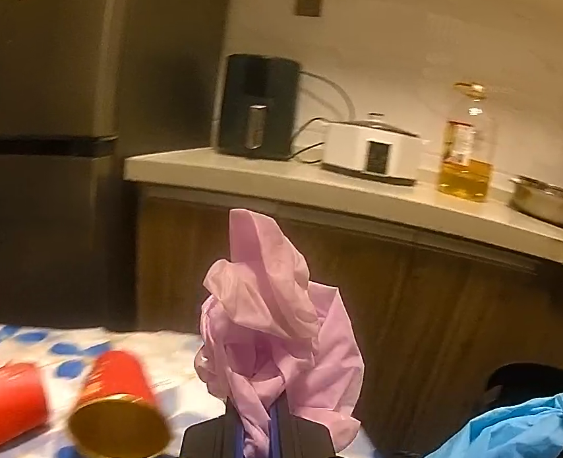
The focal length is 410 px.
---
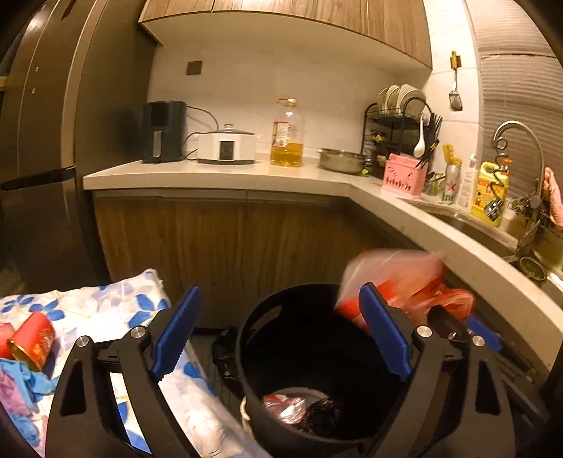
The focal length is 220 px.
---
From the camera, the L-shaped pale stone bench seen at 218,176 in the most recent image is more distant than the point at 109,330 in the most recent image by 40.3 cm.
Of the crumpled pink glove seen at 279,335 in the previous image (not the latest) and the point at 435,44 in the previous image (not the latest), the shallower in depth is the crumpled pink glove seen at 279,335 in the previous image (not the latest).
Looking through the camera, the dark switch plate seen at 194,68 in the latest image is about 90.3 cm away.
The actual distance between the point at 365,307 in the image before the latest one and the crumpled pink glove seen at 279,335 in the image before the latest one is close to 78.4 cm.
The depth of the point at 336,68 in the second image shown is 100.7 cm.
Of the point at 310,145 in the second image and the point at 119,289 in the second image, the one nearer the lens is the point at 119,289 in the second image.
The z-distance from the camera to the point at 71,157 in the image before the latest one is 74.4 cm.
